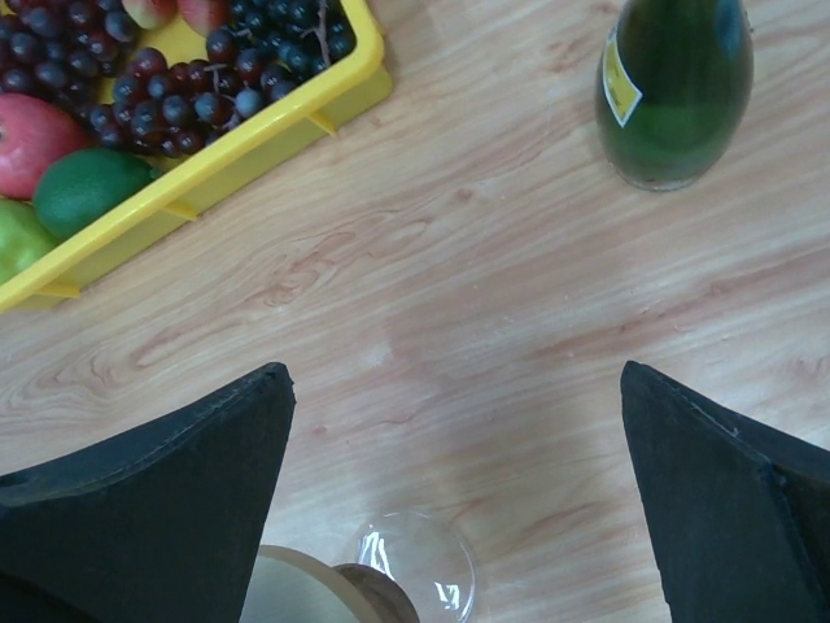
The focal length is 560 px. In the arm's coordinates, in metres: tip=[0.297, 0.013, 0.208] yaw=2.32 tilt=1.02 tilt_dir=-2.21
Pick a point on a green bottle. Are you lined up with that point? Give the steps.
Green bottle: at (675, 74)
Going straight down, the gripper lands at: (545, 373)
Offset right in the image: about 0.070 m
Offset up in the image: about 0.109 m
Image right, in the arm's axes = (cos(yaw), sin(yaw)) = (cos(2.32), sin(2.32)) = (-0.681, 0.732)
Image up, in the arm's axes = (-sin(yaw), cos(yaw)) = (-0.732, -0.681)
Move = offset right * image right + offset up * image up = 0.070 * (-0.681, 0.732) + 0.109 * (-0.732, -0.681) = (-0.127, -0.023) m
New position = tip + move = (0.297, 0.013) + (-0.127, -0.023) = (0.170, -0.010) m
Distance to move = sqrt((-0.127)^2 + (-0.023)^2) = 0.129 m
Lined up (within 0.02 m)? 0.129 >= 0.02, so no
